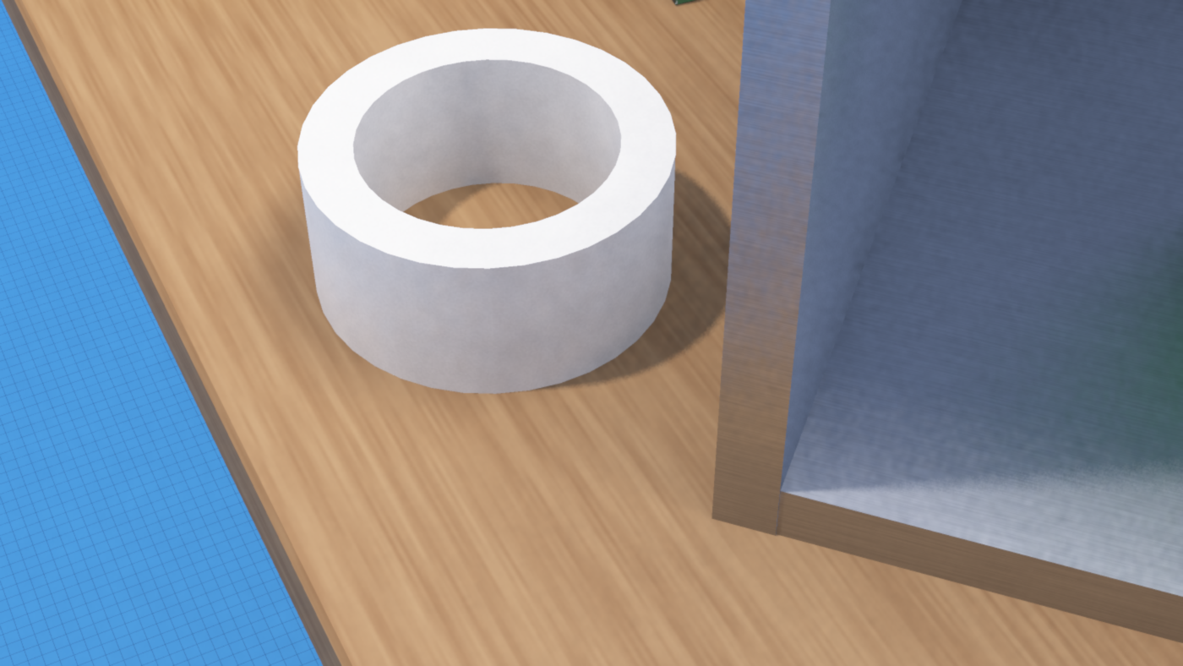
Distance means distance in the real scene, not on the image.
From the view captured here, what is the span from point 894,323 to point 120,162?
0.253 meters

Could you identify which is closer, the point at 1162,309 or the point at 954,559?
the point at 954,559

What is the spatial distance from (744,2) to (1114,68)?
13.2 centimetres

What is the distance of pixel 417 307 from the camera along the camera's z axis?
1.674ft

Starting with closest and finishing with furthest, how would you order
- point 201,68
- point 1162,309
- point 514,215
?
1. point 1162,309
2. point 514,215
3. point 201,68

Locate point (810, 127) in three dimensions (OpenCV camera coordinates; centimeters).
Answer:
(4.6, -4.3, 39.8)

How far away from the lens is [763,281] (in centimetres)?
43.3

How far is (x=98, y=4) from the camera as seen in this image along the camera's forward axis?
2.179ft

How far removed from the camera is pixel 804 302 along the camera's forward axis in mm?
442

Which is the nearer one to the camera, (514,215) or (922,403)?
(922,403)

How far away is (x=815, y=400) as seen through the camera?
1.653 feet

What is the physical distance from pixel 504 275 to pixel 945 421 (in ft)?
0.403

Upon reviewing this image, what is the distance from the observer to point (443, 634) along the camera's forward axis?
1.546ft

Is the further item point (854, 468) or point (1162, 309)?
point (1162, 309)

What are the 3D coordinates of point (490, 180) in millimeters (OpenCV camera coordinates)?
(-32, -48, 594)

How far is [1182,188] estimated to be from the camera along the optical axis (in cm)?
56.5

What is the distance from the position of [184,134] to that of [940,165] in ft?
0.793

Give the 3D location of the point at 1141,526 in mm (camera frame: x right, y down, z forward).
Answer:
(138, 49, 473)

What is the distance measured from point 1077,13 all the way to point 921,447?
208 millimetres

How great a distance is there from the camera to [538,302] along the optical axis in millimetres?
508

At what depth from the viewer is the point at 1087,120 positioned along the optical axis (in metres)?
0.588

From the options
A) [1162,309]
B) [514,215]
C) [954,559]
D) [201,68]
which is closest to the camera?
[954,559]

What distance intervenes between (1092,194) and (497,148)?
18.1cm
